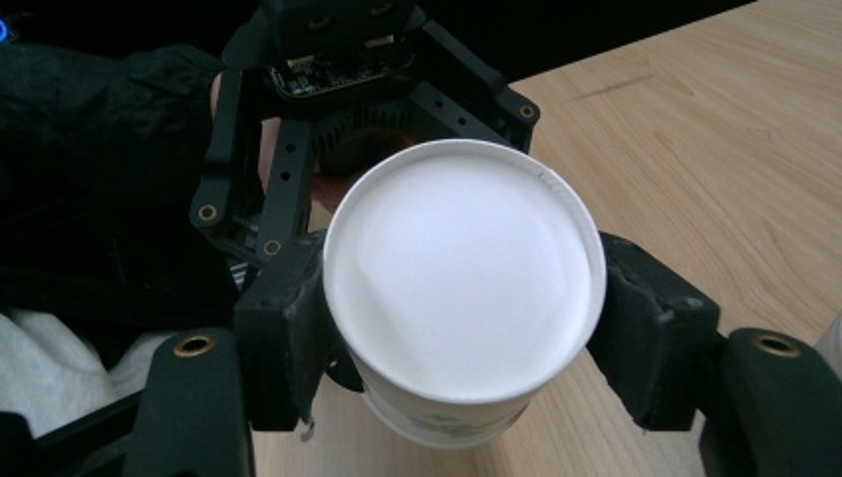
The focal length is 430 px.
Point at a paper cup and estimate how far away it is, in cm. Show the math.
Position in the image: (465, 259)
Opposite edges: (353, 187), (553, 376)
Size in pixels = sqrt((553 - 353)^2 + (376 - 187)^2) = 275 px
Actual size ≈ 5.1 cm
Depth = focal length * actual size / size in pixels = 430 * 5.1 / 275 = 8.0 cm
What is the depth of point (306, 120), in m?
0.146
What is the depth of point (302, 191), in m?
0.138
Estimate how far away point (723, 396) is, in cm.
6.5
